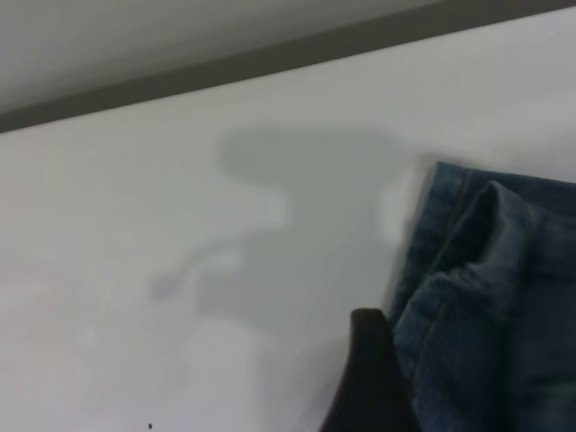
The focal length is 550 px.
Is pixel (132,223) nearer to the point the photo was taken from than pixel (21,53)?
Yep
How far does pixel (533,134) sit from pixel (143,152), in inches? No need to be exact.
Approx. 8 inches
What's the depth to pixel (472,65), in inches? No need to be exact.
Approx. 11 inches
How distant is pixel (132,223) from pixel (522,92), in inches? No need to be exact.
Approx. 8 inches
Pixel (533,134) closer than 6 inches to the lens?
Nope
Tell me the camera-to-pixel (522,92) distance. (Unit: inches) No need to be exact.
Approx. 11 inches
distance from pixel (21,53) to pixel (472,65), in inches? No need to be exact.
Approx. 11 inches
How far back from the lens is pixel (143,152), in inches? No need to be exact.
Approx. 12 inches
